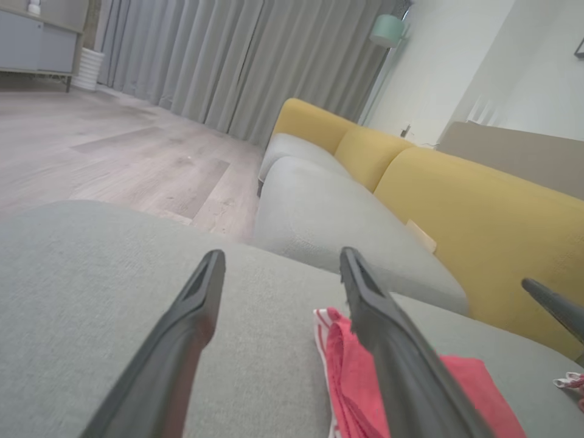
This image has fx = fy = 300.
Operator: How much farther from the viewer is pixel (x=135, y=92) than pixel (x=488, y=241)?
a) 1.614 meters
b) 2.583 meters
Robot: b
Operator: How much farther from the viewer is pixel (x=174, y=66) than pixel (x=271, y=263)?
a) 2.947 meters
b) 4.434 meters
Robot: a
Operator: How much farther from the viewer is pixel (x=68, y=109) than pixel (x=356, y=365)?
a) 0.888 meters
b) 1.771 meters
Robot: b
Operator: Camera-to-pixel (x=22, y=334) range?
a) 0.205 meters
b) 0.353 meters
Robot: a
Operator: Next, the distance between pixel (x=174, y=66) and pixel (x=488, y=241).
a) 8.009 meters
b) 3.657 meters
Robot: b
